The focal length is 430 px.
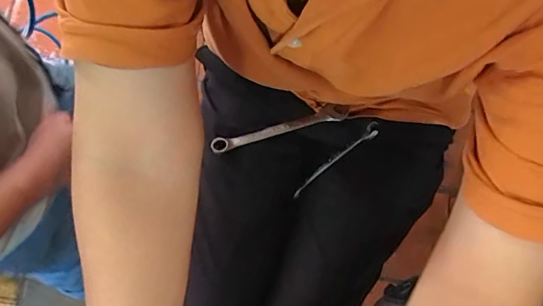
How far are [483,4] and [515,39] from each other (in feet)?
0.077

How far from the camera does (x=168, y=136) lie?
11.17 inches

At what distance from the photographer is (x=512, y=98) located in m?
0.232

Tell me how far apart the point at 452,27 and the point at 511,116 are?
0.192 ft

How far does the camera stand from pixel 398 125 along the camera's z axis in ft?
1.749

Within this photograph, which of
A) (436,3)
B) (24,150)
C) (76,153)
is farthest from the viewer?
(24,150)

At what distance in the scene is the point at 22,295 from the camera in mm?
1323

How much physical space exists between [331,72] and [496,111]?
0.119 meters

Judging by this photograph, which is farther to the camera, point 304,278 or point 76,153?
point 304,278

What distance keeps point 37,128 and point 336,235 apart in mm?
403

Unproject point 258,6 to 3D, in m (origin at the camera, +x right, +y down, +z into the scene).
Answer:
(-0.009, -0.098, 0.286)

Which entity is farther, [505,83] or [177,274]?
[177,274]

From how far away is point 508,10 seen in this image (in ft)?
0.693

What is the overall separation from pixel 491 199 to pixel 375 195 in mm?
285

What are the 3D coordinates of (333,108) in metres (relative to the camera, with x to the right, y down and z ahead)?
(0.079, -0.056, 0.544)

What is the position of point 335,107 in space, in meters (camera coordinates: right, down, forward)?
(0.081, -0.057, 0.544)

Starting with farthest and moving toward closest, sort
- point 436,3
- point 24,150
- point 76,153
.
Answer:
point 24,150, point 76,153, point 436,3

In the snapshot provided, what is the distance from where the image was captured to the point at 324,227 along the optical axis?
1.792 feet

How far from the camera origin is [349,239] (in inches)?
21.06

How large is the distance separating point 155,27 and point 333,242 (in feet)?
1.229

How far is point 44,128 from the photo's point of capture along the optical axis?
546 millimetres

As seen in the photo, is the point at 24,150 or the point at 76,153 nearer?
the point at 76,153

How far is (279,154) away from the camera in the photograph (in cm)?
57.9
